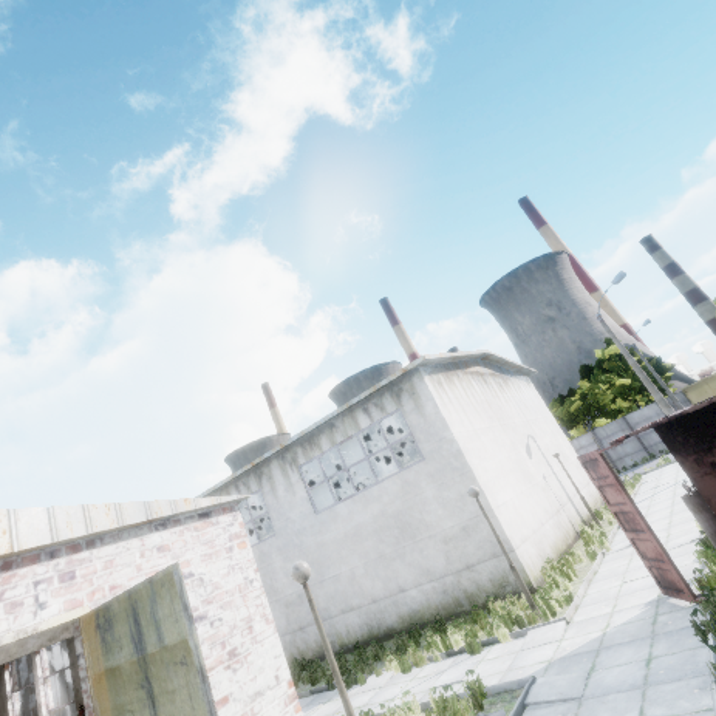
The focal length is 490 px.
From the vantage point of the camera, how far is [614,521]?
23.3 meters

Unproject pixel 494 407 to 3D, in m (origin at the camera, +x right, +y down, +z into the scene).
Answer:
(6.07, 2.21, 23.85)

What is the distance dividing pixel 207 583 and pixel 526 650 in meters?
7.52

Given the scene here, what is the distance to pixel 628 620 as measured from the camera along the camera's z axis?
11.4 meters

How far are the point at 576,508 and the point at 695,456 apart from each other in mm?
14770

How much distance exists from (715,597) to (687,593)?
1.11 m

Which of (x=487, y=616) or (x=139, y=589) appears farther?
(x=487, y=616)

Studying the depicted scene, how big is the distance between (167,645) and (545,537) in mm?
17005

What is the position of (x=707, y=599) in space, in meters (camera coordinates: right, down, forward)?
(5.92, 4.10, 9.71)

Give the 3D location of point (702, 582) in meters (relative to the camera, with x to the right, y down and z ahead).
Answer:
(6.64, 4.33, 10.99)

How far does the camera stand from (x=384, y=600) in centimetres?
1940

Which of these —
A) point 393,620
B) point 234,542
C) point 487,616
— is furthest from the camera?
point 393,620

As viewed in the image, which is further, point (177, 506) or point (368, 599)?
point (368, 599)

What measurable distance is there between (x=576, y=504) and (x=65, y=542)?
2357 cm

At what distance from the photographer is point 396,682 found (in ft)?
45.6

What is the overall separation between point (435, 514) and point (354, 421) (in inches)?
177

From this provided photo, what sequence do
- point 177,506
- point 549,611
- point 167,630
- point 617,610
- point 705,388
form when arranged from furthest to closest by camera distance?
point 705,388 > point 549,611 > point 617,610 > point 177,506 > point 167,630

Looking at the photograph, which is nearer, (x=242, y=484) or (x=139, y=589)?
(x=139, y=589)

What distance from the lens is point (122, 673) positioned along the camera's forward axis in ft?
20.8

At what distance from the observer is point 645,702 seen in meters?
8.02

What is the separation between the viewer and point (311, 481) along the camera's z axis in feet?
122

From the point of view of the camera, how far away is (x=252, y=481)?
23070 mm

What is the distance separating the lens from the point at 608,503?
39.8ft
